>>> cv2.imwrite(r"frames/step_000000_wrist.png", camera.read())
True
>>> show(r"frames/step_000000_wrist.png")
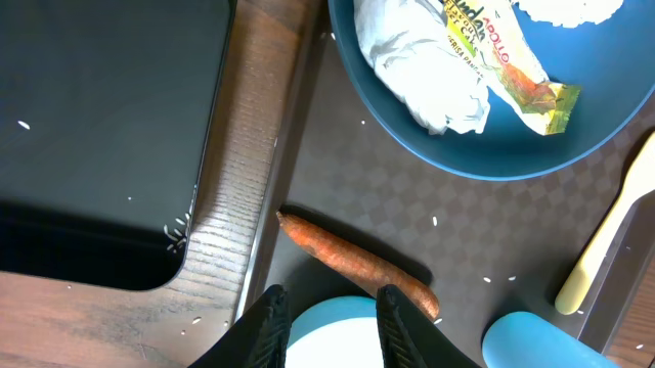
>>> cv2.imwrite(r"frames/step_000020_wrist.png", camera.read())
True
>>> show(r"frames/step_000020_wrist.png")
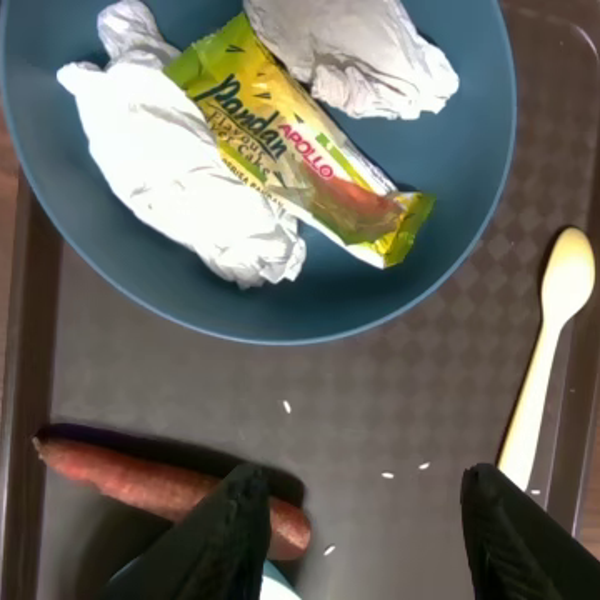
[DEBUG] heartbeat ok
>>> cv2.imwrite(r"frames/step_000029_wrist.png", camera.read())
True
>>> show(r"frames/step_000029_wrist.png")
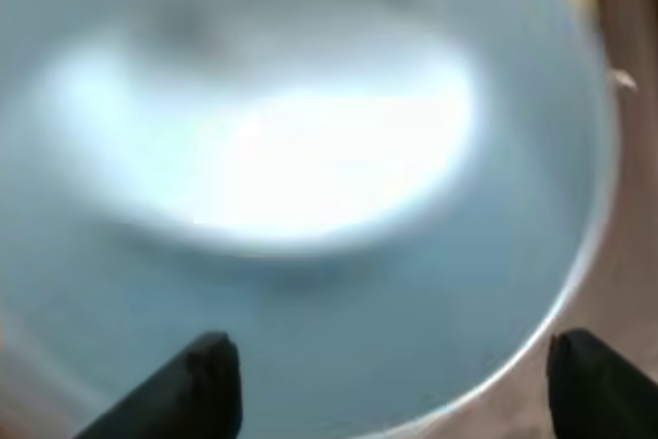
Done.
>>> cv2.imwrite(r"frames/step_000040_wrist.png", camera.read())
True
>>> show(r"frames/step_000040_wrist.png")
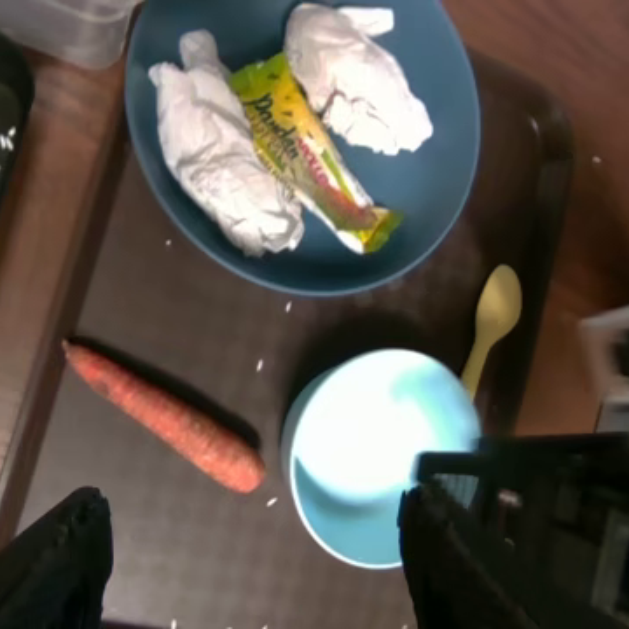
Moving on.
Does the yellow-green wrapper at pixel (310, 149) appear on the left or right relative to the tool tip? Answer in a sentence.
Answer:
The lateral correction needed for the yellow-green wrapper at pixel (310, 149) is to the right.
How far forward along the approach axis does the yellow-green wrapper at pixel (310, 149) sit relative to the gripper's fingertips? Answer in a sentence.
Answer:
The forward distance from the fingertips along the gripper's pointing direction to the yellow-green wrapper at pixel (310, 149) is 27.2 cm.
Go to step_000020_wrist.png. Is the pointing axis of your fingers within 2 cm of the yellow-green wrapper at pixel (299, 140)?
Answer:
no
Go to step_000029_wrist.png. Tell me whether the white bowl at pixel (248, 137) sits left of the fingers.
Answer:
yes
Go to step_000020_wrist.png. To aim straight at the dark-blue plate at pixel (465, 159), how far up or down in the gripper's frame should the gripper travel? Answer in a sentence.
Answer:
Looking through the wrist camera, the vertical separation between the gripper's forward line and the dark-blue plate at pixel (465, 159) is 2.0 cm up.
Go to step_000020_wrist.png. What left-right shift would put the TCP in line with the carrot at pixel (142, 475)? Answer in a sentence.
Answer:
To line the gripper up with the carrot at pixel (142, 475), it needs to move 9.6 cm left.
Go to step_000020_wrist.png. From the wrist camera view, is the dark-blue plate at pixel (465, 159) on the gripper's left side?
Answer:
no
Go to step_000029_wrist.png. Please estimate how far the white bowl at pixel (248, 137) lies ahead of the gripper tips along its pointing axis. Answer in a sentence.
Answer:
Along the gripper's pointing direction, the white bowl at pixel (248, 137) lies ahead of the fingertips by 6.7 cm.
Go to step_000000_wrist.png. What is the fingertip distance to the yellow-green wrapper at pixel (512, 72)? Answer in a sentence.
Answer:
The gap between the jaw tips and the yellow-green wrapper at pixel (512, 72) is about 19.3 cm.
